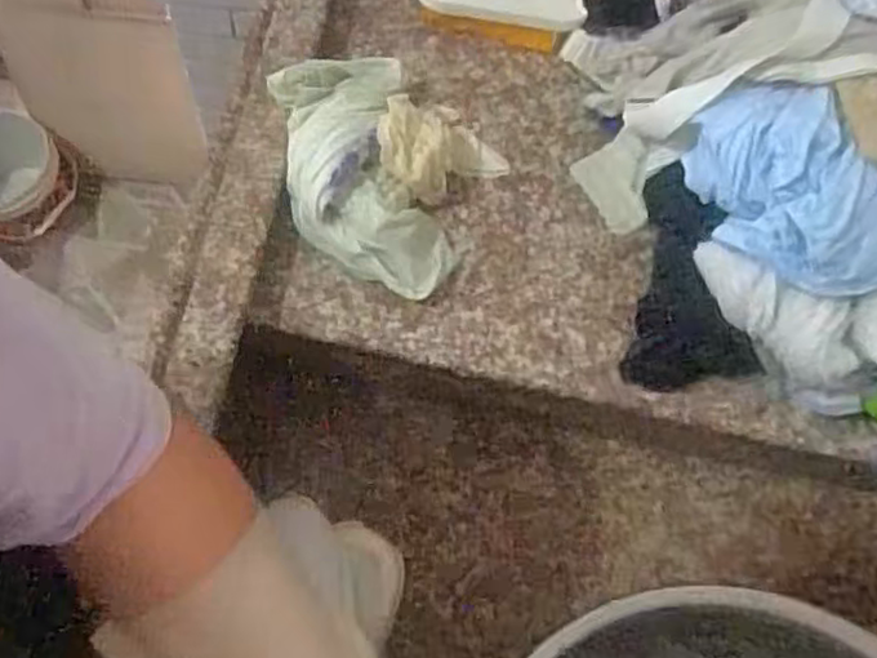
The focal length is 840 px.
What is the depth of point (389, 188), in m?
0.605
